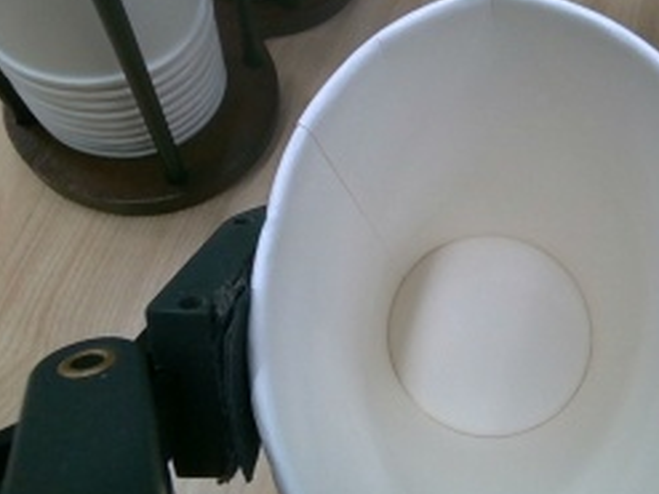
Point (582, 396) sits 4.4 in from the camera.
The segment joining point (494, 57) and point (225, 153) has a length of 6.7 in.
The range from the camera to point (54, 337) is 8.7 in.
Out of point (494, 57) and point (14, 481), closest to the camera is point (14, 481).
